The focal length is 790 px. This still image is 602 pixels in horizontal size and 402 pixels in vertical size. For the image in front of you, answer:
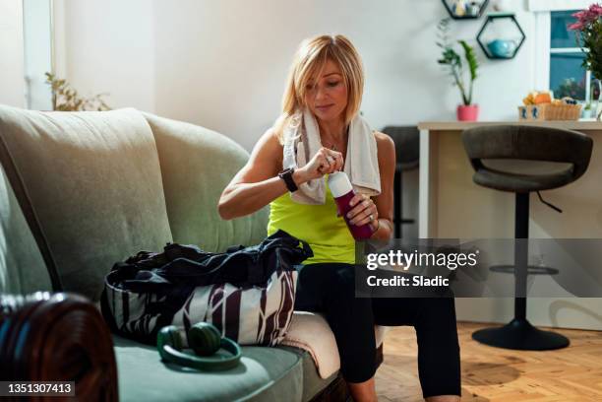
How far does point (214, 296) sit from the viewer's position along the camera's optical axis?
1602 mm

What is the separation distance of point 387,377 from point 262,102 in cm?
351

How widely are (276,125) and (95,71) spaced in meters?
3.66

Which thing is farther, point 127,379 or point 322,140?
point 322,140

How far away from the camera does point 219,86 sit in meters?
5.97

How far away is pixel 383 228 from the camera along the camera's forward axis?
214cm

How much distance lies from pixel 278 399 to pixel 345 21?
15.0ft

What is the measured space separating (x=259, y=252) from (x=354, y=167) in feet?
1.84

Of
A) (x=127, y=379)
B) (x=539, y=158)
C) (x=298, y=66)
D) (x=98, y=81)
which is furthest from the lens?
(x=98, y=81)

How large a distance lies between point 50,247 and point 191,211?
0.62 meters

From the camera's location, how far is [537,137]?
3105 millimetres

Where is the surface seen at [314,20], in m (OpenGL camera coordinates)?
(0.10, 1.33, -5.81)

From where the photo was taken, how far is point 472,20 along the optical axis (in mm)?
5562

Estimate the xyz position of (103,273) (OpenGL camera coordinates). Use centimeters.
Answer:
(-46, -17, -185)

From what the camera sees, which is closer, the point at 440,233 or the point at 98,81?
the point at 440,233

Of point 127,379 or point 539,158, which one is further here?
point 539,158

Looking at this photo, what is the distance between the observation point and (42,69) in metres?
5.19

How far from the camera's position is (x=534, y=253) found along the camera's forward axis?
11.5 ft

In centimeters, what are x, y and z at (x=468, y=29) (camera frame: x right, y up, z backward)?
(118, 121, -556)

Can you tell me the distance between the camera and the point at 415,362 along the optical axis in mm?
2941

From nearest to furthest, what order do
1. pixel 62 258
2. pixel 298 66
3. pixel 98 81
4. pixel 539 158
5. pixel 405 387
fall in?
pixel 62 258 < pixel 298 66 < pixel 405 387 < pixel 539 158 < pixel 98 81

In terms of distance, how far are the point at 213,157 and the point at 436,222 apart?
4.89 feet

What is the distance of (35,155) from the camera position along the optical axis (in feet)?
5.82
